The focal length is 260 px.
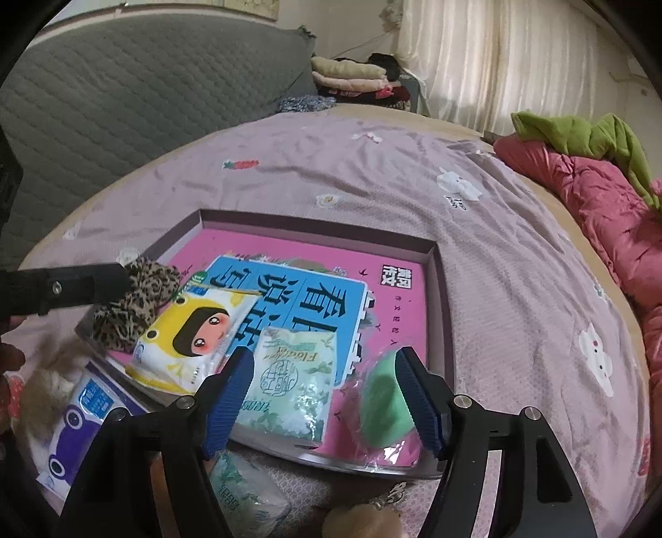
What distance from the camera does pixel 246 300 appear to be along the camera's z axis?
20.4 centimetres

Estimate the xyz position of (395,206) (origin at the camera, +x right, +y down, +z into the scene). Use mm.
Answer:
(96, -107, 336)

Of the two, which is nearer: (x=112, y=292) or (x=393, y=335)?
(x=112, y=292)

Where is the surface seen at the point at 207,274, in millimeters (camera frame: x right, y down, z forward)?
(-124, -10, 247)

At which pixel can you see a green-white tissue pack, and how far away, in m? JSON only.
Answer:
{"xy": [289, 389], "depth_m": 0.133}

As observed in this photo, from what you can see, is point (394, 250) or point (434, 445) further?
point (394, 250)

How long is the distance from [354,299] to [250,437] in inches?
5.78

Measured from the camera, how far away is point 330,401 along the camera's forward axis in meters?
0.135

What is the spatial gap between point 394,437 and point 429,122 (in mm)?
1355

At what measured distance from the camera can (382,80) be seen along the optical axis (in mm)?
1268

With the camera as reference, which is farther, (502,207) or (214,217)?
(502,207)

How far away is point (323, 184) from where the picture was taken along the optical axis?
38.5 cm

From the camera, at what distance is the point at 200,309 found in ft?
0.623

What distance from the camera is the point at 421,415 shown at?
0.078 meters

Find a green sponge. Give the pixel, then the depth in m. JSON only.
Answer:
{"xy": [384, 409], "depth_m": 0.121}

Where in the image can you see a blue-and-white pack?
[78, 426]

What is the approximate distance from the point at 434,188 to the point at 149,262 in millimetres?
433

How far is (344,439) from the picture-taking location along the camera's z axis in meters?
0.135

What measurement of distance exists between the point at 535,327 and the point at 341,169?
389 mm

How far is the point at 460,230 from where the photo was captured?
29.7 centimetres
